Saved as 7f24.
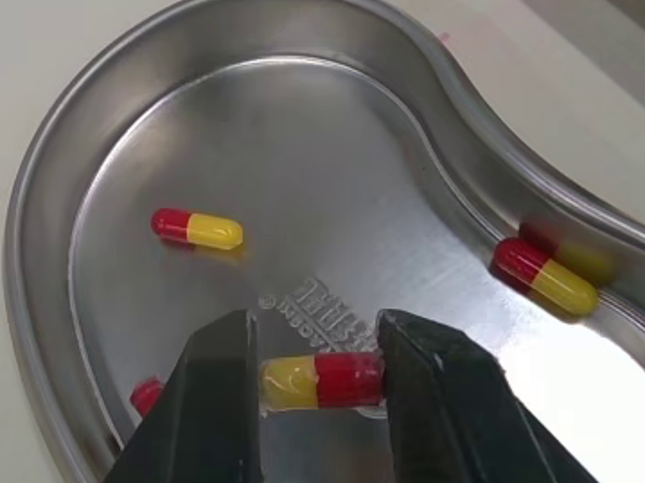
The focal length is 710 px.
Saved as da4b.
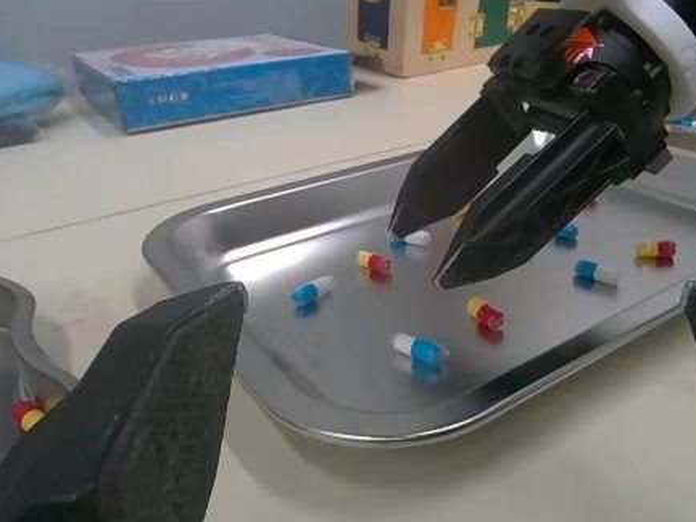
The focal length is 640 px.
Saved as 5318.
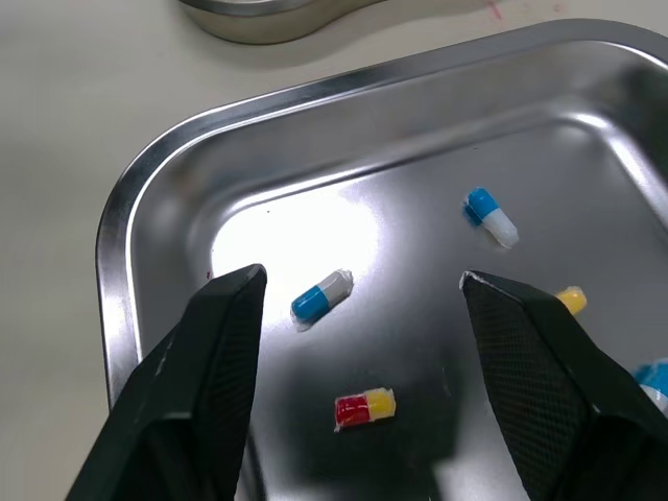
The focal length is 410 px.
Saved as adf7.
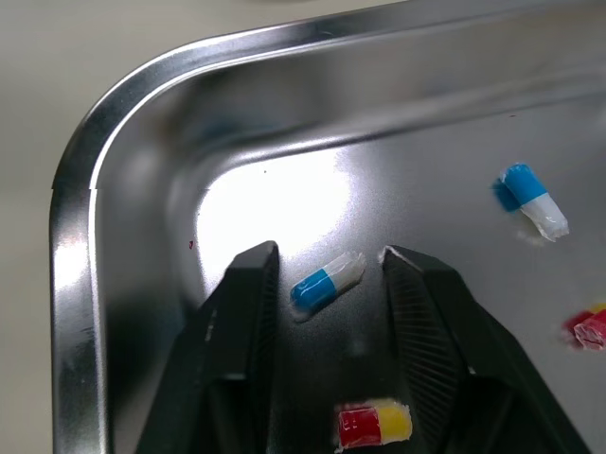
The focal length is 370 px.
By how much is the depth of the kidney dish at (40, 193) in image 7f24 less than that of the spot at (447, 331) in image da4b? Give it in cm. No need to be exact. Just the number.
9

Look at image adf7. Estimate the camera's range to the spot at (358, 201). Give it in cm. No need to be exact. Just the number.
12

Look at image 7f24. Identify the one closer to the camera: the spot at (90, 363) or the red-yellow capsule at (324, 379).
red-yellow capsule at (324, 379)

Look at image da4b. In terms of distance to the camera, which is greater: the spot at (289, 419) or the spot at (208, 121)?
spot at (208, 121)

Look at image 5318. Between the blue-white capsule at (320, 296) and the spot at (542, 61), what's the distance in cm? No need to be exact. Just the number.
12

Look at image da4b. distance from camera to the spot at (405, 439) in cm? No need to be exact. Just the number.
17

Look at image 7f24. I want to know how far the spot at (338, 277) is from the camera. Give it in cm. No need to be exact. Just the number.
16

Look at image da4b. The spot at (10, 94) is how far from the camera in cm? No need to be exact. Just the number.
55

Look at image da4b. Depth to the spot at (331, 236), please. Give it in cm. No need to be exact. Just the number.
34

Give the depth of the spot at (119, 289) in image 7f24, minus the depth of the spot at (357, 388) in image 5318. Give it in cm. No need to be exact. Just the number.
3

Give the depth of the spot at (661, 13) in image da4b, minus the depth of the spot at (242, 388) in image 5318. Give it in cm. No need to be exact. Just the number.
10

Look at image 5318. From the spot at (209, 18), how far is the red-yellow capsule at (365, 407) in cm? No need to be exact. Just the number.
17

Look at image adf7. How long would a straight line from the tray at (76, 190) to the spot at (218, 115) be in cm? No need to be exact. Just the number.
4

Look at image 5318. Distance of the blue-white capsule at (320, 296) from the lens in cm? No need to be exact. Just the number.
13

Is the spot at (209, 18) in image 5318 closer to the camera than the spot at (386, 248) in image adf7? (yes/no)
No

